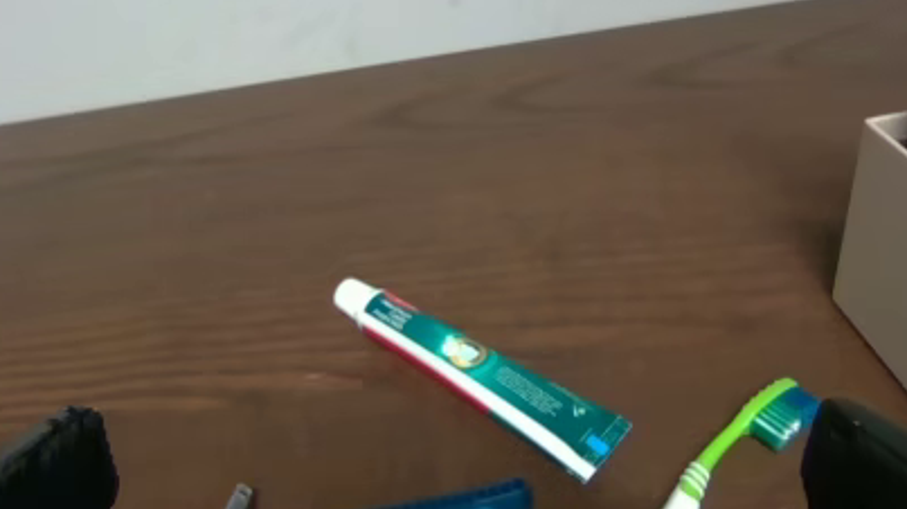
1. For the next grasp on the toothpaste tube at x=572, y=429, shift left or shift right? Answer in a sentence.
To grasp the toothpaste tube at x=572, y=429, the jaws have to slide right.
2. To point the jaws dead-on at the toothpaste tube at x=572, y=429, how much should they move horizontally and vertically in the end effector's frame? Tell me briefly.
Move 51 mm right and 132 mm down.
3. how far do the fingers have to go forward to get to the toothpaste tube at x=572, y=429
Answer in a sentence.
The approach-axis offset between the TCP and the toothpaste tube at x=572, y=429 is 136 mm.
